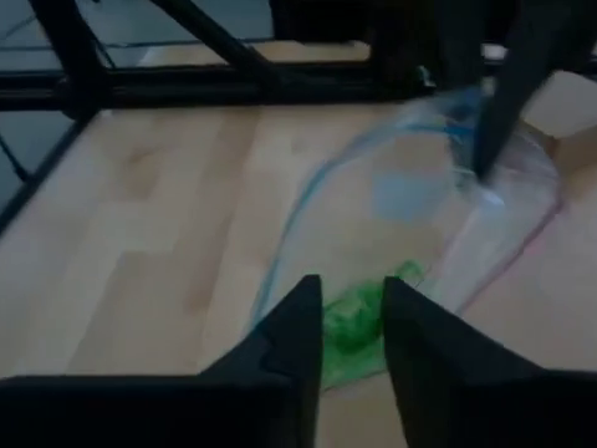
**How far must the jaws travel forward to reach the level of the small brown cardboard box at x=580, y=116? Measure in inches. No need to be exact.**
Looks like 10in.

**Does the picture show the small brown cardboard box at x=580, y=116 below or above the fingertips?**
In the picture, the small brown cardboard box at x=580, y=116 is above the fingertips.

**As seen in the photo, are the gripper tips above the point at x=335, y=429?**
Yes.

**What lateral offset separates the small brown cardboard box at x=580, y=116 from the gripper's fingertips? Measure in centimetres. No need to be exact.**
22cm right or so.

